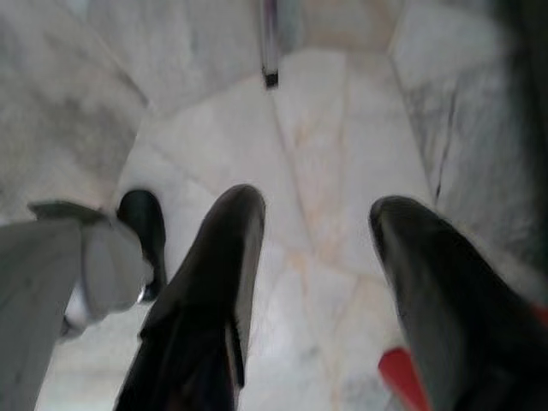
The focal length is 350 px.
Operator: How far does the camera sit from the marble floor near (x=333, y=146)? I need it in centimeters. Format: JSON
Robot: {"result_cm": 64.3}
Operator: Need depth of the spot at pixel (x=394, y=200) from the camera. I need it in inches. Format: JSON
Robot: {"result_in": 3.8}
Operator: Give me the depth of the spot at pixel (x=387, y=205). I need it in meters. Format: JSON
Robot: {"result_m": 0.097}
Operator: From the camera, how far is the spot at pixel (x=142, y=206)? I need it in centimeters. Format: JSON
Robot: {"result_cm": 57.0}
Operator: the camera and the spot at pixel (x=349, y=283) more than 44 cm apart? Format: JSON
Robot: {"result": true}
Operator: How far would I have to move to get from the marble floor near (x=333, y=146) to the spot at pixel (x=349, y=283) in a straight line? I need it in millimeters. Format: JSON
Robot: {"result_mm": 265}
